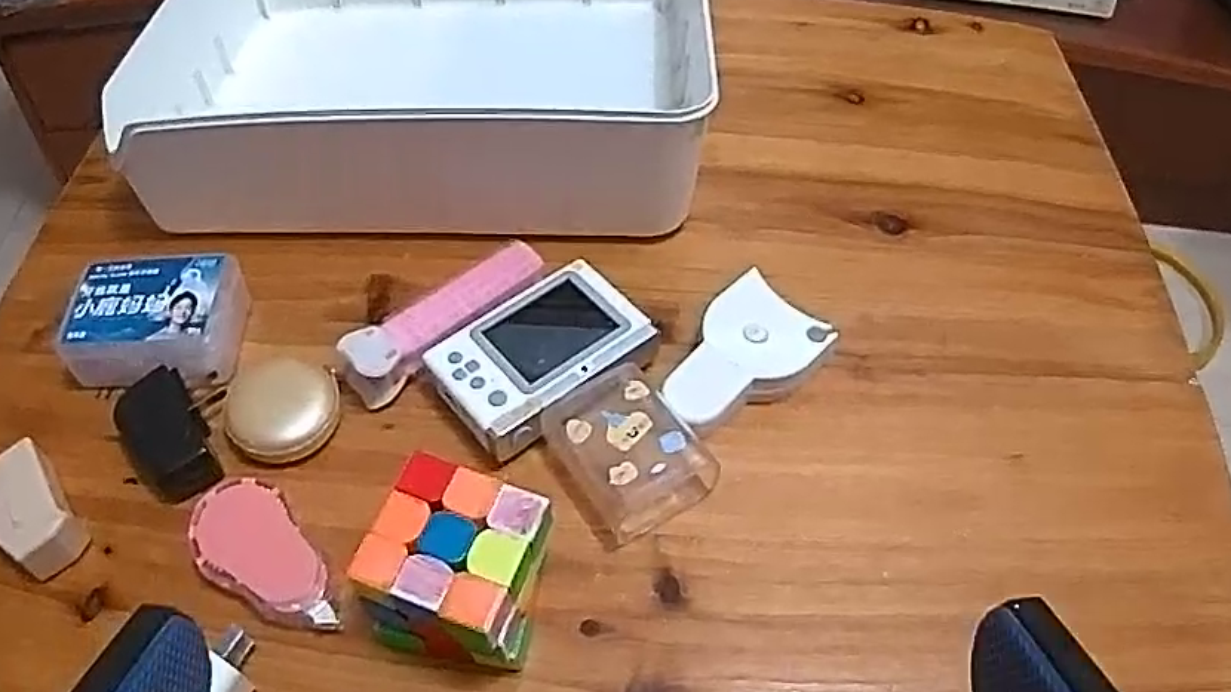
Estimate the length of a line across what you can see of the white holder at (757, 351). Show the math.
Physical size ≈ 4.6 cm
Opposite edges: (702, 329), (783, 394)
Size in pixels = √((783 - 702)² + (394 - 329)²) = 104 px
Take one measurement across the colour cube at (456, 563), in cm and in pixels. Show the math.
Physical size ≈ 6.0 cm
Opposite edges: (364, 539), (532, 583)
Size in pixels = √((532 - 364)² + (583 - 539)²) = 174 px
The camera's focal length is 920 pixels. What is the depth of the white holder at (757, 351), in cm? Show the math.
Distance from the camera = focal length · physical size / size in pixels = 920 · 4.6 / 104 = 40.7 cm
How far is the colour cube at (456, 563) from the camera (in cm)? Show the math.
Distance from the camera = focal length · physical size / size in pixels = 920 · 6.0 / 174 = 31.7 cm
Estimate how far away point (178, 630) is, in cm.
10.1
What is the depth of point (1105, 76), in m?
1.143
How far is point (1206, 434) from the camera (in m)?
0.390
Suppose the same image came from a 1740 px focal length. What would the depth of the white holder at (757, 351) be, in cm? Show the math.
Distance from the camera = focal length · physical size / size in pixels = 1740 · 4.6 / 104 = 77.0 cm
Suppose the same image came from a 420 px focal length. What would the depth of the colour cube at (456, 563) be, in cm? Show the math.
Distance from the camera = focal length · physical size / size in pixels = 420 · 6.0 / 174 = 14.5 cm
